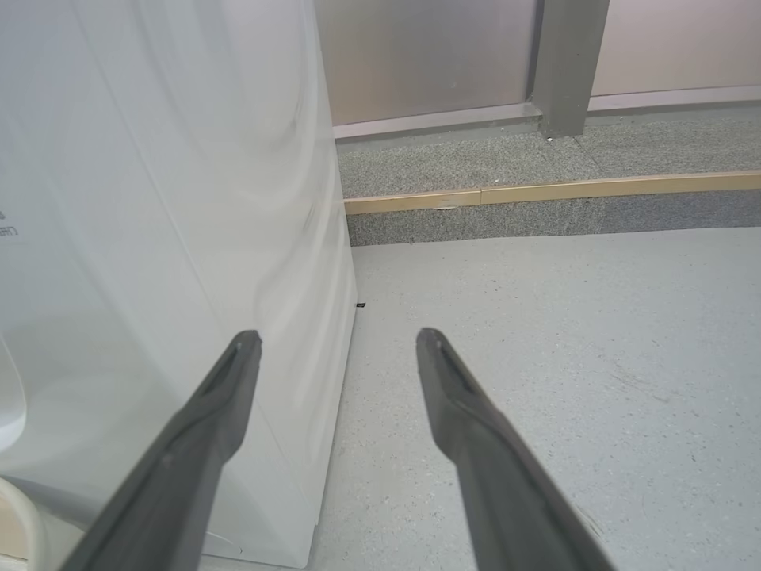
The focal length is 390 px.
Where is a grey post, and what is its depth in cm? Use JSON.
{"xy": [571, 30], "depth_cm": 76.9}
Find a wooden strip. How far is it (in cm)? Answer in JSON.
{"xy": [448, 199], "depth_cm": 78.9}
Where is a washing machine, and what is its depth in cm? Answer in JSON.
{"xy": [89, 207], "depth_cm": 13.9}
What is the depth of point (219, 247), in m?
0.229
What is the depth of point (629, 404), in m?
0.501
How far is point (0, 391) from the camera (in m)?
0.258
